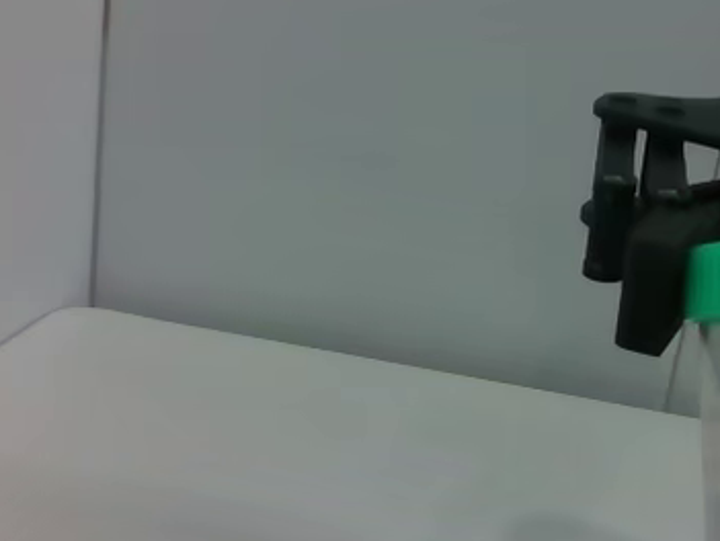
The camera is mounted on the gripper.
Give me the difference in range between the surface at 462,123 and the surface at 54,509, the first being farther. Use a full sentence.
The extra depth of the surface at 462,123 over the surface at 54,509 is 6.8 inches.

Give an estimate of the distance between the surface at 462,123 and the surface at 54,509. Use a full sentence.
The estimated distance from the surface at 54,509 to the surface at 462,123 is 12.9 inches.

What's the camera's distance to the surface at 37,269? Use a full sentence.
The surface at 37,269 appears at a camera distance of 29.9 inches.

Can you measure the surface at 437,267 to the surface at 542,392? Use a full sentence.
The direct distance between the surface at 437,267 and the surface at 542,392 works out to 4.1 inches.

Camera-to-surface at 333,154 range? Use a full sentence.
In camera coordinates, the surface at 333,154 has a depth of 30.4 inches.

